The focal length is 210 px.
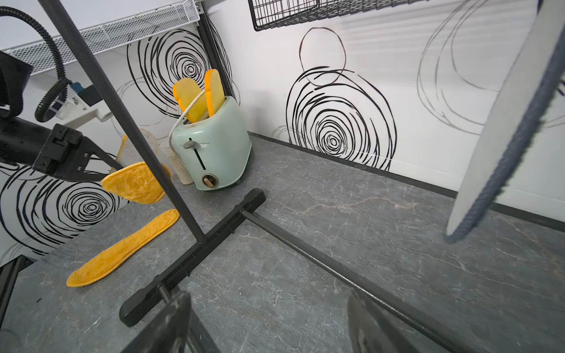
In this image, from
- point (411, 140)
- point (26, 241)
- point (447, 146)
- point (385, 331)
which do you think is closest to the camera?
point (385, 331)

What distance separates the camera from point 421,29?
1.121 ft

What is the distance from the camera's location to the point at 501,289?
0.861 feet

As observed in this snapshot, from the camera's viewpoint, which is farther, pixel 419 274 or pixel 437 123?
pixel 437 123

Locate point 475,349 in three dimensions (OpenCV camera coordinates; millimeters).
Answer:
(195, 164, 228)

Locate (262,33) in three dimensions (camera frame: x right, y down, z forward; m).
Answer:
(-0.054, -0.350, 0.556)

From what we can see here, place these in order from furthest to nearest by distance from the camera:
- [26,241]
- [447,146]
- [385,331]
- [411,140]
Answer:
[26,241] > [411,140] > [447,146] > [385,331]

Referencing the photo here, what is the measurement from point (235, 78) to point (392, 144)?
0.548 m

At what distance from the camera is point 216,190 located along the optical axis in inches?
21.67

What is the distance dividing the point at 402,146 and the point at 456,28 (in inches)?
7.49

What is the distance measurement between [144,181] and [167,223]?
210mm

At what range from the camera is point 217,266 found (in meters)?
0.371

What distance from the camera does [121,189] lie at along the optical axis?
298 millimetres

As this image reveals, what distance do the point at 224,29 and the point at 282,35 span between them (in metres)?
0.241

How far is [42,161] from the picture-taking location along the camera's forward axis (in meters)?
0.268

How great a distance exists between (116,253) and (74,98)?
301 mm

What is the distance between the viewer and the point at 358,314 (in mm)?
86

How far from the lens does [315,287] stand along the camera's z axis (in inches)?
12.13

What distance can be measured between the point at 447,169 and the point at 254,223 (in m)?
0.370

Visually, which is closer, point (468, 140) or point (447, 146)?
point (468, 140)

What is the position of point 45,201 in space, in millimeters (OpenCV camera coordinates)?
(-643, 64, 537)

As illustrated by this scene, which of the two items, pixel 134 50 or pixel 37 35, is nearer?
pixel 37 35

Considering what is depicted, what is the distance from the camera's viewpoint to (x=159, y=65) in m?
0.632
